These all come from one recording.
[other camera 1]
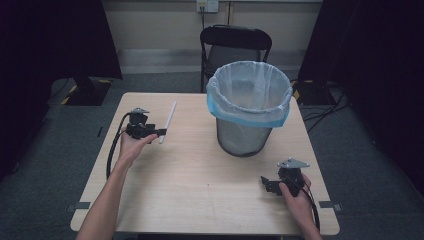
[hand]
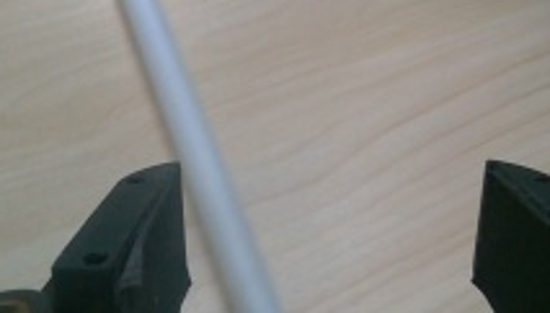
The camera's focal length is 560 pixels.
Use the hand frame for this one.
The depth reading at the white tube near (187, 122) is 0.186 m.
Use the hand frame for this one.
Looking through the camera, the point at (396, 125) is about 0.204 m away.
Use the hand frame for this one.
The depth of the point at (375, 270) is 0.174 m.
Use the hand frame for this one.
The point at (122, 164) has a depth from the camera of 0.177 m.
